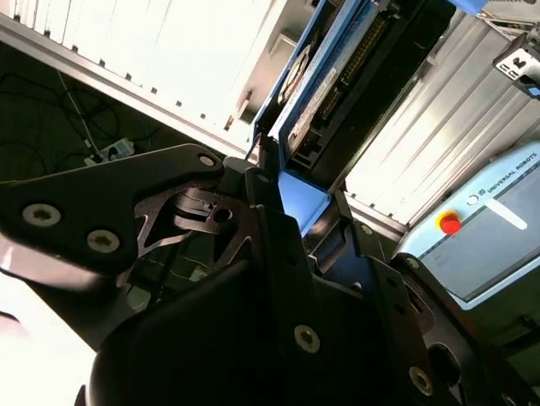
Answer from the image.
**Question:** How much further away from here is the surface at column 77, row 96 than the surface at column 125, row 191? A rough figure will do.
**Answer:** 1234 millimeters

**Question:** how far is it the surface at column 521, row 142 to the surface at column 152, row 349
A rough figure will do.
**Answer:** 607 millimeters

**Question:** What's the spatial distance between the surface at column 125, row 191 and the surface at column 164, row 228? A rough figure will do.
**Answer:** 24 millimeters

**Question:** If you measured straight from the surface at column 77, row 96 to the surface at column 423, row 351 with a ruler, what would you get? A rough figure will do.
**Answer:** 1538 millimeters

